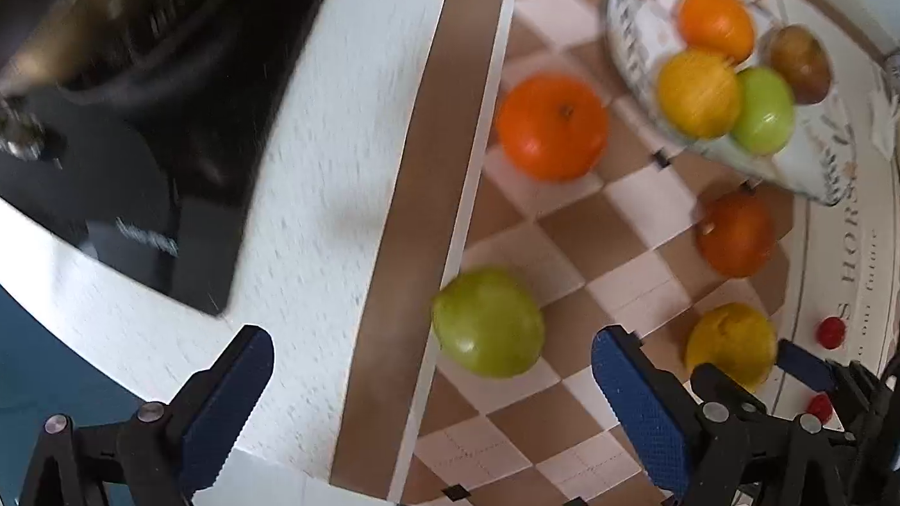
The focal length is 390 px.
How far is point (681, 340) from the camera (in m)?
0.213
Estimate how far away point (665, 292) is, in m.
0.219
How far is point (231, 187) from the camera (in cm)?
23.8
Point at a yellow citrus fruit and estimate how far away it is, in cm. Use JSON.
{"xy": [696, 86], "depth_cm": 17.9}
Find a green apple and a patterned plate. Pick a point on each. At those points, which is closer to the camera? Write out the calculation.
Green apple: pixel (490, 323), depth ≈ 17.7 cm
Patterned plate: pixel (628, 5), depth ≈ 22.8 cm
Compare the depths: 17.7 < 22.8
Closer: green apple
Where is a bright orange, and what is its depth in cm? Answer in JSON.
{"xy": [550, 124], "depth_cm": 18.8}
